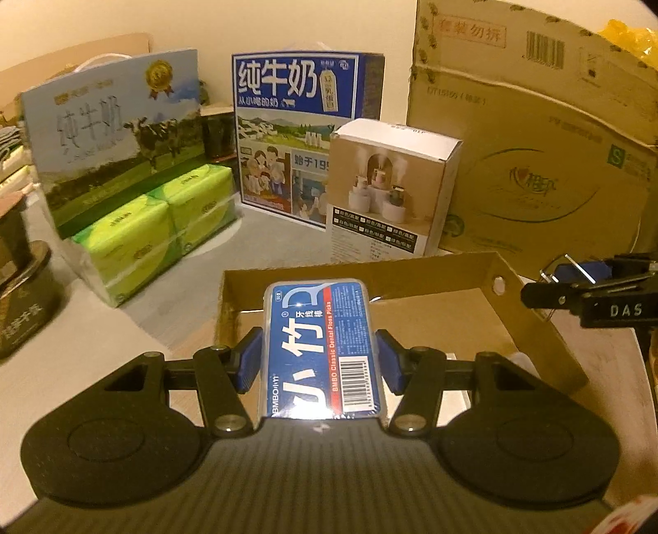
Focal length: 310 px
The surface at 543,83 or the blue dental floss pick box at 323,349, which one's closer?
The blue dental floss pick box at 323,349
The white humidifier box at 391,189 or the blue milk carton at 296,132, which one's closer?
The white humidifier box
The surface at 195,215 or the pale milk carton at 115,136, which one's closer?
The pale milk carton at 115,136
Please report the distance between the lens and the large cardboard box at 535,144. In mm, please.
Approx. 308 millimeters
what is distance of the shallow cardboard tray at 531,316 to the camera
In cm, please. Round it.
Approx. 29 centimeters
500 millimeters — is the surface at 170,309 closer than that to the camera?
Yep
